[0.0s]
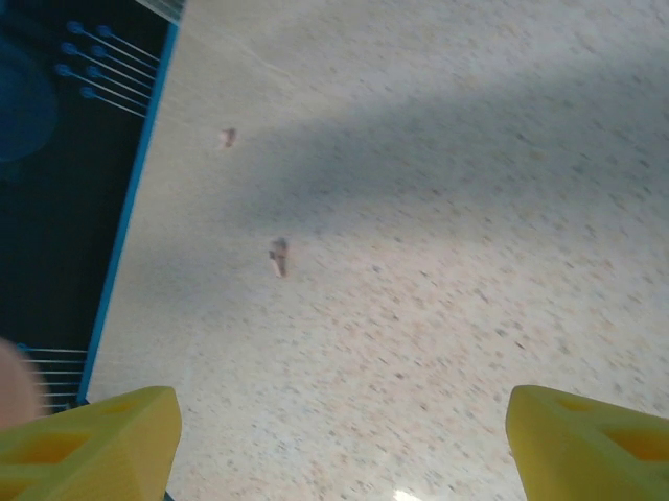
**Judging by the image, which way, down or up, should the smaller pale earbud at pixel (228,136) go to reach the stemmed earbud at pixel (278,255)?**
down

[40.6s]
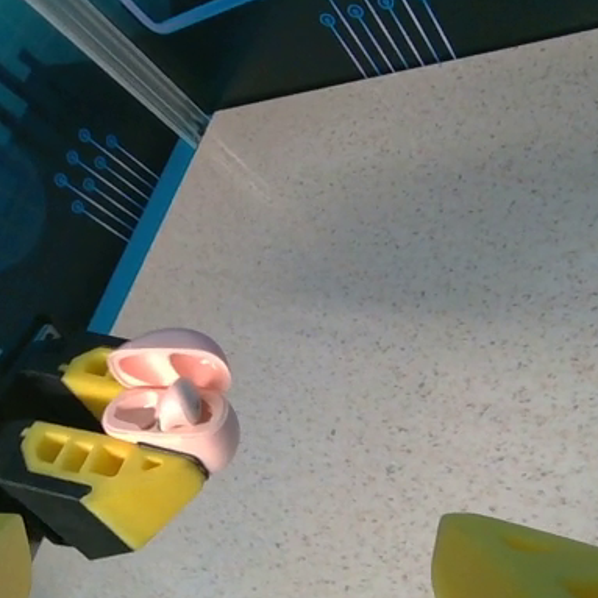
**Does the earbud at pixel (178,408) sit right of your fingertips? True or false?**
false

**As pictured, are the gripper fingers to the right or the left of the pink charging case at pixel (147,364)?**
right

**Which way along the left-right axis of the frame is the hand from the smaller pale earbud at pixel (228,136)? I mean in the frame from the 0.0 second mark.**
right

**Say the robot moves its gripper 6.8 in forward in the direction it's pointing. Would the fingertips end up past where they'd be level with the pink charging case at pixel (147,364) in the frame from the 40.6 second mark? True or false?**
true

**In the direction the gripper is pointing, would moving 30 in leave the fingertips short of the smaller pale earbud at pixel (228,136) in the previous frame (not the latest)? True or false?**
false

